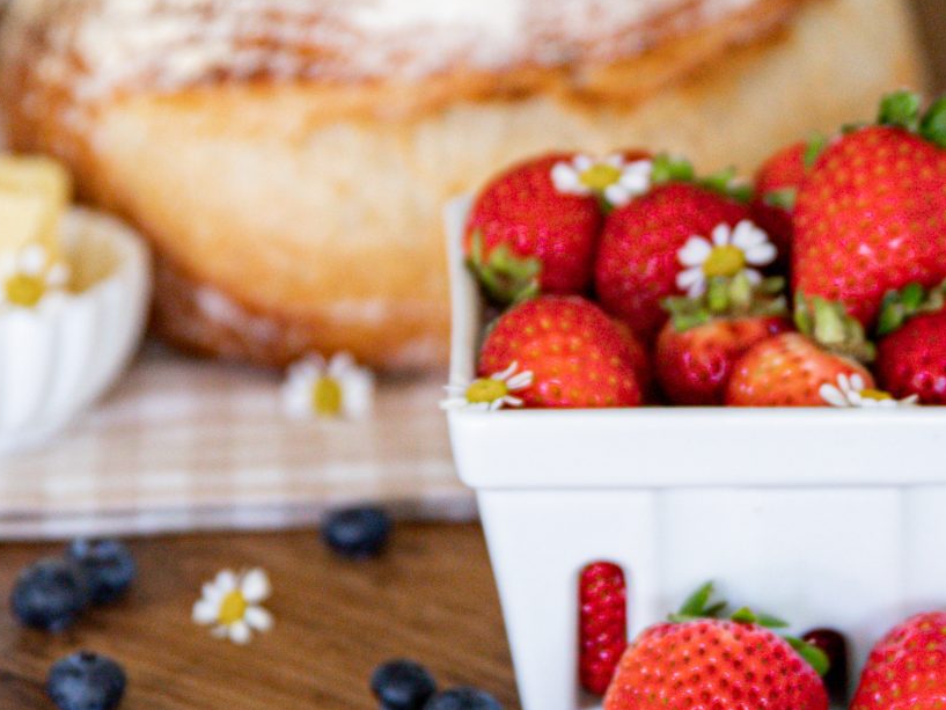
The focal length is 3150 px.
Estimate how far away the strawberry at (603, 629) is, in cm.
68.7
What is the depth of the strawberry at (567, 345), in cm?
67.9
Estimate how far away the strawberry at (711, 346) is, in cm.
68.7
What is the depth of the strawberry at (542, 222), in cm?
73.0
